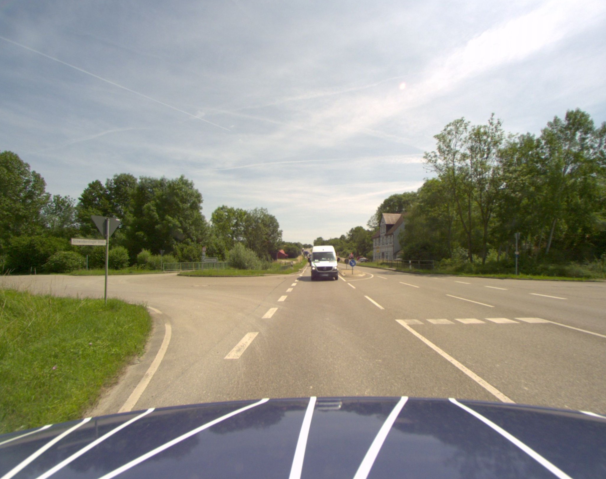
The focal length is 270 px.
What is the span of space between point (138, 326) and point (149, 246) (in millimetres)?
38467

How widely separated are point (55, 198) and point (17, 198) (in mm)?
6718

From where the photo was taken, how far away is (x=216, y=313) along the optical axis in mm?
8558

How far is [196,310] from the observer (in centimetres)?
913

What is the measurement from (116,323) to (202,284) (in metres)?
12.4

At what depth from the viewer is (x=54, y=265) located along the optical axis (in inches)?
1568

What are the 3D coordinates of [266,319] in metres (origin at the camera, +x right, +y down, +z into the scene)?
(-1.03, 2.29, 7.57)

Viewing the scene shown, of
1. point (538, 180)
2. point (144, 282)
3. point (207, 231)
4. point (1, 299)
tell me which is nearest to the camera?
point (1, 299)

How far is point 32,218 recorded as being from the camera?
2109 inches

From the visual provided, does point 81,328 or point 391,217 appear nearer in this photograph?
point 81,328

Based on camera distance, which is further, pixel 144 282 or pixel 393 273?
pixel 393 273

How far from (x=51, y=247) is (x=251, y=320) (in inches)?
1951

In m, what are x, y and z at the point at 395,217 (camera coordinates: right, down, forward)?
(25.69, -5.92, 74.30)

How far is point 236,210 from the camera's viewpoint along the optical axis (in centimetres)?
5667

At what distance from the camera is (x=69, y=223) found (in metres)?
50.0

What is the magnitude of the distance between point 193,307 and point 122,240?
114 feet

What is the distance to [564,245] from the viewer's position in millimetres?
32364

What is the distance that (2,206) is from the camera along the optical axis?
4814 cm

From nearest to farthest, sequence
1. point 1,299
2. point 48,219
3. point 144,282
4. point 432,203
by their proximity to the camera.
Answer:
point 1,299 → point 144,282 → point 432,203 → point 48,219

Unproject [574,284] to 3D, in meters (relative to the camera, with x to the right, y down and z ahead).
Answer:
(17.12, 2.85, 16.13)

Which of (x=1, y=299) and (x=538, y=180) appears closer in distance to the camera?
(x=1, y=299)

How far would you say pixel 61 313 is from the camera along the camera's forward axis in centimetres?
844

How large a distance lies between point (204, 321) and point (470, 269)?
24.7 meters
